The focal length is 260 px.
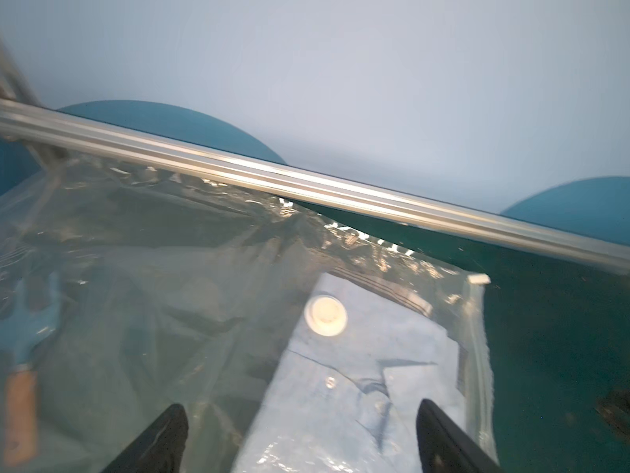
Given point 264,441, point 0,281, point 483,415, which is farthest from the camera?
point 483,415

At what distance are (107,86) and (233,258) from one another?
0.913 feet

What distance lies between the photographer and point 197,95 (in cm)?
35.6

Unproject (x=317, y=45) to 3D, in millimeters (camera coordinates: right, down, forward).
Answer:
(2, -203, 302)

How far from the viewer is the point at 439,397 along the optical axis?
31.6 centimetres

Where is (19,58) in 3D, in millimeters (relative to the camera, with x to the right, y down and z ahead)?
(-379, -213, 322)

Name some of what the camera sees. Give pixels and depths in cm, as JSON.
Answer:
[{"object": "round white valve", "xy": [325, 315], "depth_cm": 32.6}, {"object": "wooden handle", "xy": [21, 414], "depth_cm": 25.1}, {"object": "folded light blue shirt", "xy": [337, 393], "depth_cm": 28.5}]

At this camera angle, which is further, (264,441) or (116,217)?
(116,217)

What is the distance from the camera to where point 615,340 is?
0.494 meters

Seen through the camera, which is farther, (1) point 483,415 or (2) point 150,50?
(1) point 483,415

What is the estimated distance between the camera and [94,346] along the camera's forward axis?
0.292m

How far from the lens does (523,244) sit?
0.453 m

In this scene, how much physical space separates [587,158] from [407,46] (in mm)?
319

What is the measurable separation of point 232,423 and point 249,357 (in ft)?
0.218

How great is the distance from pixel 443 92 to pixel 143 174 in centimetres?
44.2

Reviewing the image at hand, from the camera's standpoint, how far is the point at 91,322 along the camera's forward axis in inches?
11.85

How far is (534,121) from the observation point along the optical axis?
0.361 m

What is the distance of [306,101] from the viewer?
0.356 meters
